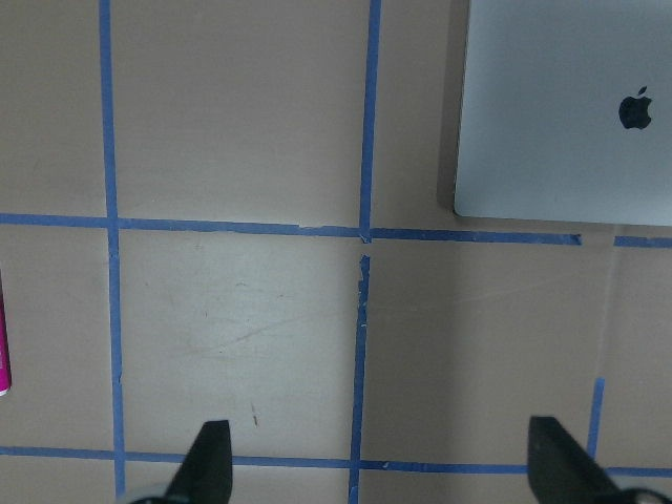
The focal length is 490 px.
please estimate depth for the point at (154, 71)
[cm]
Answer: In this image, the depth of the point at (154, 71) is roughly 44.3 centimeters.
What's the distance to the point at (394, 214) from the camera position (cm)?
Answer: The camera is separated from the point at (394, 214) by 46.3 centimeters.
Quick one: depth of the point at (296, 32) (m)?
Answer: From where the picture was taken, the point at (296, 32) is about 0.437 meters away.
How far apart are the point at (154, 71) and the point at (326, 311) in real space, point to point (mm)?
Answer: The actual distance between the point at (154, 71) and the point at (326, 311) is close to 273 millimeters.
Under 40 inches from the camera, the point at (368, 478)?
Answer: Yes
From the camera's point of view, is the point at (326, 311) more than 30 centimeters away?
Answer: Yes
